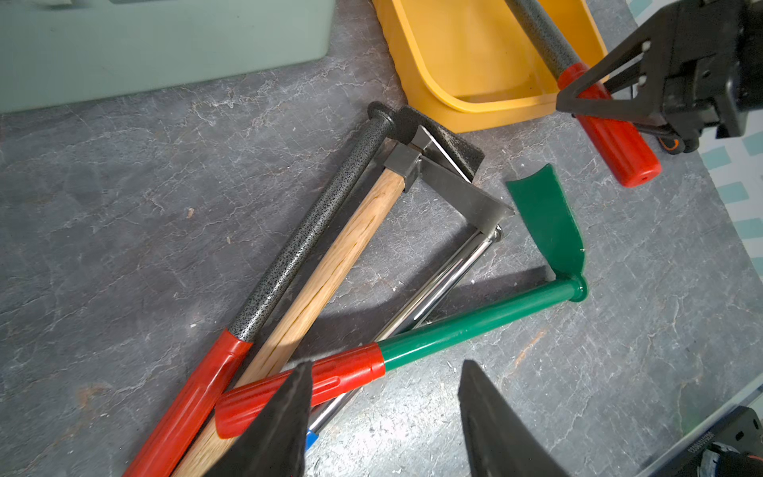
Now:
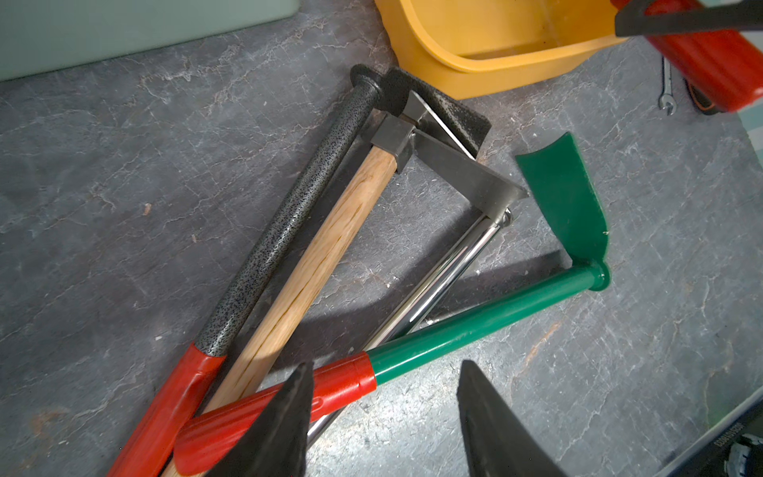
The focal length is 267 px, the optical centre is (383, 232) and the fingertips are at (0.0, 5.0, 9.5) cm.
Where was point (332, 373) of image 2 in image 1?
[348, 358]
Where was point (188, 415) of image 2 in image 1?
[219, 391]
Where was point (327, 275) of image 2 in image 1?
[342, 276]
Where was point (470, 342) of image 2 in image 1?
[466, 339]
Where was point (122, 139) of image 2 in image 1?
[174, 153]
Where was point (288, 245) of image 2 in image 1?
[311, 249]
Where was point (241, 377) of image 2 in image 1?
[267, 360]
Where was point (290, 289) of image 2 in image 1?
[311, 287]
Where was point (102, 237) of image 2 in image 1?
[151, 235]
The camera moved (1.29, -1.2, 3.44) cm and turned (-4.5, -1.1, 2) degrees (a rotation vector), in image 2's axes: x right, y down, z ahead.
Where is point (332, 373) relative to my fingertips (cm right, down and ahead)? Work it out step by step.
Same point in image 1: (348, 358)
Lens distortion: small
With the camera's turn undone = (348, 358) rotated by (4.5, 1.1, -2) degrees = (358, 334)
Shift in y = 334 - 373 = -39 px
Pixels from centre = 334 - 232 = 102 px
Depth = (focal length · move down - pixels from centre · move ahead) / shift = (267 · (-1.2) - 102 · 3.44) / (-39) = (-320.4 - 350.88) / (-39) = -671.28 / (-39) = 17.2 cm
Right of the camera ≈ -3.3 cm
Down from the camera ≈ 8.5 cm
From the fingertips = (right, down, depth) - fingertips = (-3.3, 8.5, 17.2) - (0.0, 5.0, 9.5) = (-3.3, 3.5, 7.7) cm
Between the fingers? no
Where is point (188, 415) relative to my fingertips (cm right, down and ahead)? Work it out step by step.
Same point in image 1: (219, 391)
Lens distortion: small
With the camera's turn undone = (219, 391) rotated by (4.5, 1.1, -2) degrees = (238, 367)
Shift in x = 238 - 188 = 50 px
Pixels from centre = 238 - 383 = -145 px
Depth = (focal length · move right - pixels from centre · move ahead) / shift = (267 · 1.29 - (-145) · 3.44) / 50 = (344.43 - (-498.8)) / 50 = 843.23 / 50 = 16.9 cm
Right of the camera ≈ -12.4 cm
Down from the camera ≈ 10.9 cm
From the fingertips = (right, down, depth) - fingertips = (-12.4, 10.9, 16.9) - (0.0, 5.0, 9.5) = (-12.4, 5.9, 7.4) cm
Between the fingers? no
